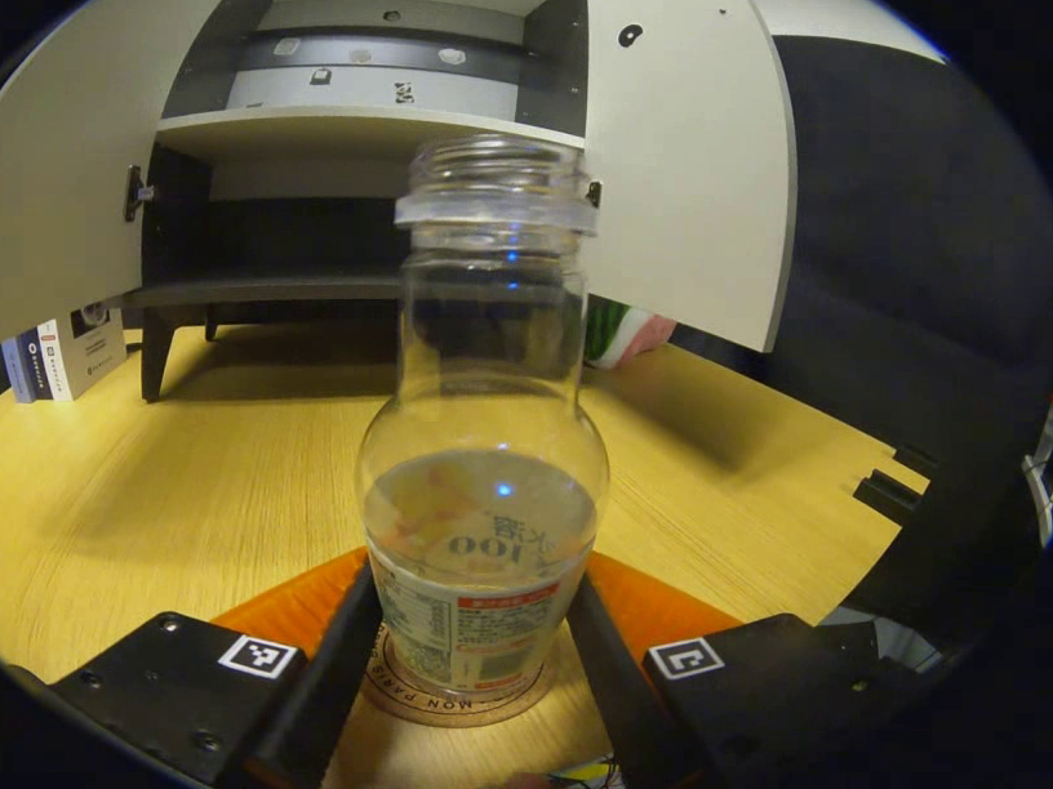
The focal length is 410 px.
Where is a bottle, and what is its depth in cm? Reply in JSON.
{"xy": [480, 458], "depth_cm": 8.0}
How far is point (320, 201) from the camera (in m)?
0.521
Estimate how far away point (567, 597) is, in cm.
9.7
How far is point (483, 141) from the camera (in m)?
0.070
